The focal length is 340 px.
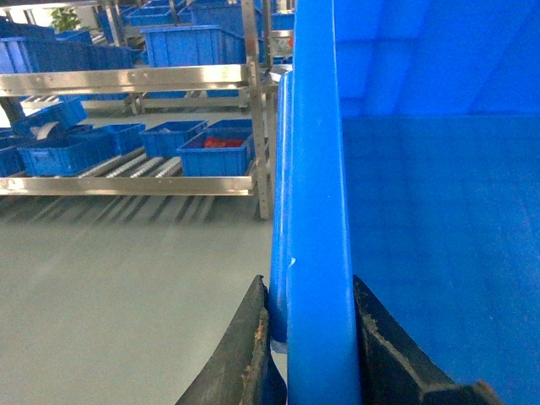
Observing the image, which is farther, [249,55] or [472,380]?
[249,55]

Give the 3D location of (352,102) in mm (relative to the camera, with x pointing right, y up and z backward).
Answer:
(62, 89, -280)

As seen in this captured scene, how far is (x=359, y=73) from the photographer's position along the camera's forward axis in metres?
0.253

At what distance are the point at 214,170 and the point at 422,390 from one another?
5.706ft

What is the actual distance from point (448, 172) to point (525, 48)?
96mm

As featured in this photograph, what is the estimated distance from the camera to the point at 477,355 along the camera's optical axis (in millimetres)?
213

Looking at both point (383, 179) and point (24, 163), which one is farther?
point (24, 163)

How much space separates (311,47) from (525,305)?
8.82 inches

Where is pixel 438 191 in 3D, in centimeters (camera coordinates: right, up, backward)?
(12.8, 1.5, -26.9)

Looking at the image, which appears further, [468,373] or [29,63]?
[29,63]

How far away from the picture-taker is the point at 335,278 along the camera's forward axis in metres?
0.080

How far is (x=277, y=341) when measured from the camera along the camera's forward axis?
80mm

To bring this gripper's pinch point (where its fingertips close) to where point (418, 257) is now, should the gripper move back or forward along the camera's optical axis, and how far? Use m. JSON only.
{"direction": "forward", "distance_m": 0.145}

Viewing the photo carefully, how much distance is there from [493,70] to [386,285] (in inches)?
7.01

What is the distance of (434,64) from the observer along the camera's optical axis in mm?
246

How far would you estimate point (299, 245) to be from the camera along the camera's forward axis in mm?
84

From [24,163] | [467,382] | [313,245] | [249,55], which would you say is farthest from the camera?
[24,163]

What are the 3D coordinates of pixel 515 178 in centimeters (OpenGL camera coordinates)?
(19.1, 2.5, -27.1)

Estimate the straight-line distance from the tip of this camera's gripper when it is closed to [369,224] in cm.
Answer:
16.9

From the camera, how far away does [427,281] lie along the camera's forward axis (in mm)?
237

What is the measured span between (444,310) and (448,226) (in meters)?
0.065

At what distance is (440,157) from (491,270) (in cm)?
9.8

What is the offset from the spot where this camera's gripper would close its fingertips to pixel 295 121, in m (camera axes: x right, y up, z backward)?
(-0.003, 0.049, -0.001)

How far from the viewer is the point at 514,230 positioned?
252 millimetres

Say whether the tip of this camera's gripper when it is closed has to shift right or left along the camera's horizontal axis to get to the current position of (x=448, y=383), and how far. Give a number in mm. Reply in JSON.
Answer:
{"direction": "right", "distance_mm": 24}

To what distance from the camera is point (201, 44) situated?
143.6 cm

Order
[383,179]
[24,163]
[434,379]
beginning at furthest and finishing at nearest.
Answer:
[24,163]
[383,179]
[434,379]
